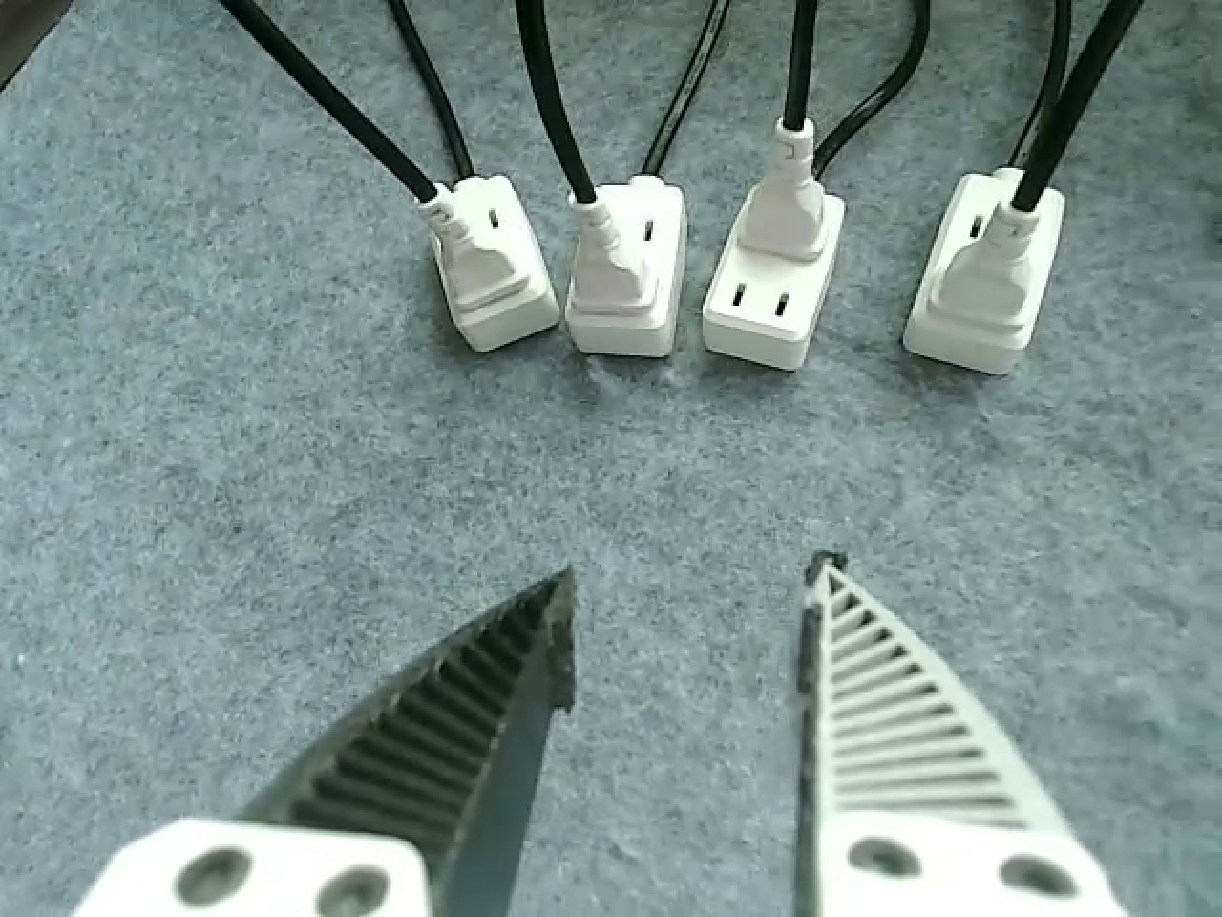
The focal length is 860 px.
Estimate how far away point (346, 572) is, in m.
0.25
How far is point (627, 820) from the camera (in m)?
0.22
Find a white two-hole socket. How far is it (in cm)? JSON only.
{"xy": [646, 209], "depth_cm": 25.0}
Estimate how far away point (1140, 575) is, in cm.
21.1
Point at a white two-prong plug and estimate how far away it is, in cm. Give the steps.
Pixel: (978, 304)
Opposite edges: (931, 249), (1045, 288)
Apparent span = √((1045 − 931)² + (288 − 249)²) = 120 px
Physical span ≈ 2.9 cm
Depth = focal length × physical span ÷ apparent span = 860 × 2.9 ÷ 120 = 20.8 cm
